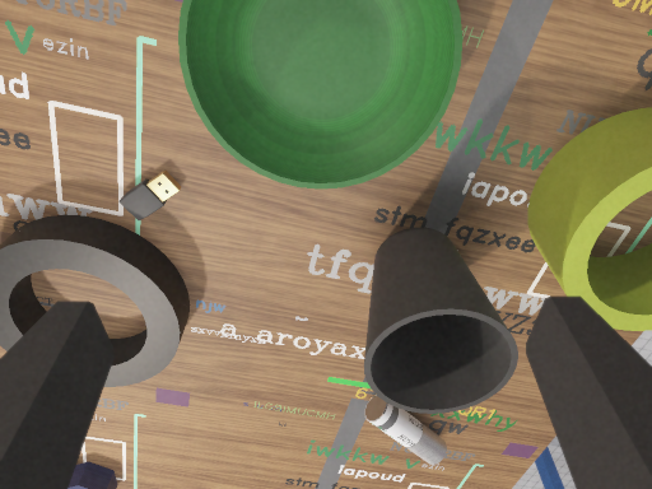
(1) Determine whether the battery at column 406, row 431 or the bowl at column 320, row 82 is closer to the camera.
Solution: The bowl.
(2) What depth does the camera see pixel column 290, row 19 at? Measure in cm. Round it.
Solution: 20cm.
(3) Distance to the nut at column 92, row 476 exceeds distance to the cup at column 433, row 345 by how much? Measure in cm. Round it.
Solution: 13cm.
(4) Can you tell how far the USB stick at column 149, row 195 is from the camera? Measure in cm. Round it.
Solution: 25cm.
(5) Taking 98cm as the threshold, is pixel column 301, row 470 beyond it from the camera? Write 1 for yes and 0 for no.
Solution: 0
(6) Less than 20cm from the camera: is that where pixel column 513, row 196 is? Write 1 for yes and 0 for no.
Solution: 0
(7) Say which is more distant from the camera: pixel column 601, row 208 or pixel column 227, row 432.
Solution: Pixel column 227, row 432.
